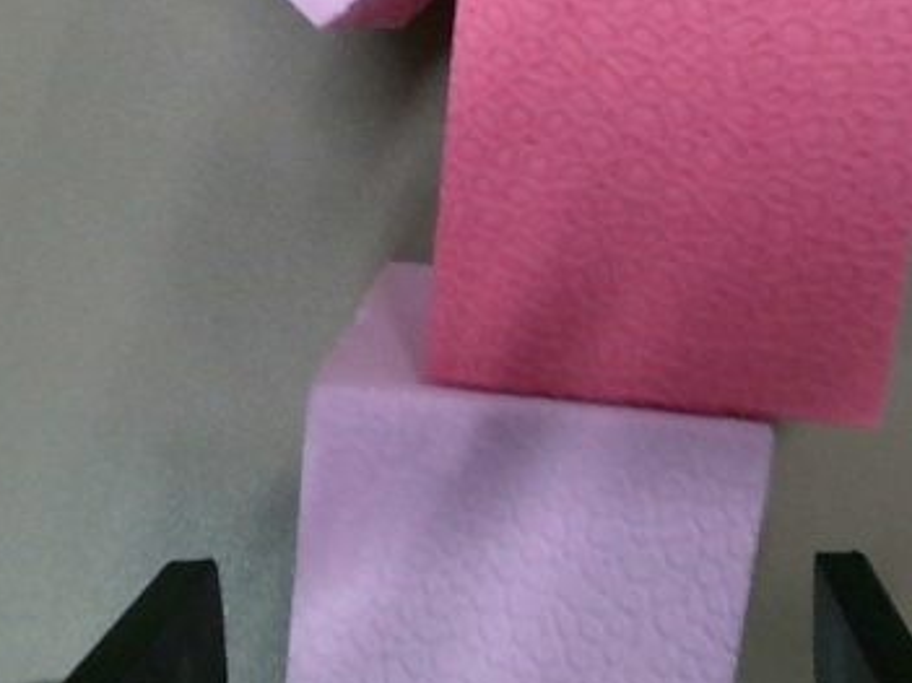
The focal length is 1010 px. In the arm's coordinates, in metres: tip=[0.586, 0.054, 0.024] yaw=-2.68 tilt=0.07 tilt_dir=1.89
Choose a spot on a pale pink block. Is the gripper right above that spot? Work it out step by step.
Pale pink block: pixel (520, 583)
Going straight down, the gripper lands at: (520, 570)
Offset right in the image ≈ 0.003 m
Offset up in the image ≈ 0.017 m
Image right, in the arm's axes = (cos(yaw), sin(yaw)) = (cos(-2.68), sin(-2.68)) = (-0.895, -0.445)
Image up, in the arm's axes = (-sin(yaw), cos(yaw)) = (0.445, -0.895)
Move = offset right × image right + offset up × image up = 0.003 × (-0.895, -0.445) + 0.017 × (0.445, -0.895) = (0.005, -0.017) m
Goal = tip + move = (0.586, 0.054) + (0.005, -0.017) = (0.591, 0.037) m
Length of the move = √(0.005² + (-0.017)²) = 0.018 m
Lined up (within 0.02 m)? 0.018 < 0.02, so yes
